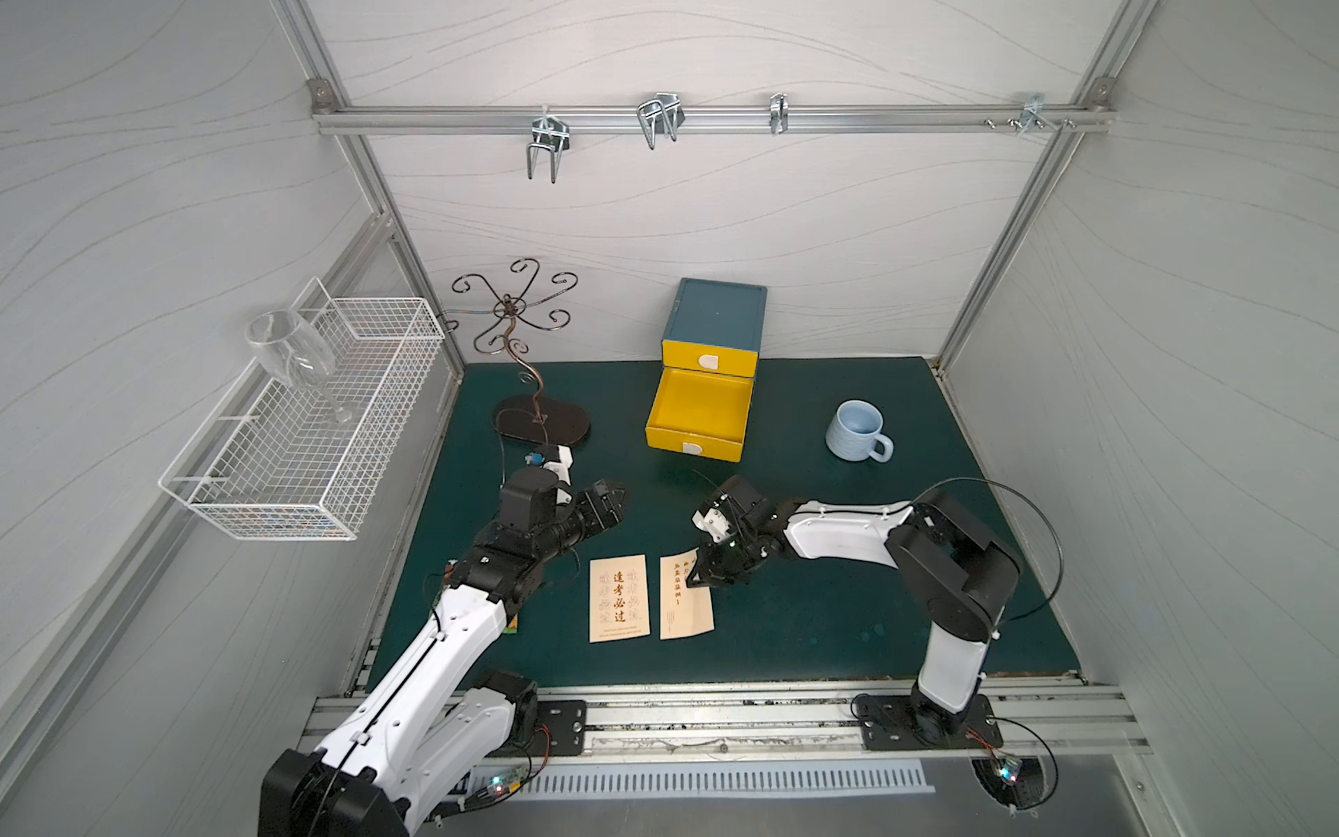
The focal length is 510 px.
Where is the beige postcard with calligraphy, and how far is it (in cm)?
(618, 602), 87.2 cm
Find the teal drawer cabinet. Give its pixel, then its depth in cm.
(710, 312), 102.7 cm
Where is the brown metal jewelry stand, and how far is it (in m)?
(542, 420), 1.112 m
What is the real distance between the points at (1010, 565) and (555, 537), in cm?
51.6
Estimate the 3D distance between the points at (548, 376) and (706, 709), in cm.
64.5
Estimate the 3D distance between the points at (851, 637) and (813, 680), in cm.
9.5
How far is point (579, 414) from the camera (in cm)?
112.1
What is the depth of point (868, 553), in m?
0.570
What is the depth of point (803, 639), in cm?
83.5
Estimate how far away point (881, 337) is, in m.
1.226
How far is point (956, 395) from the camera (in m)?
1.254
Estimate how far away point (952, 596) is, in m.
0.483
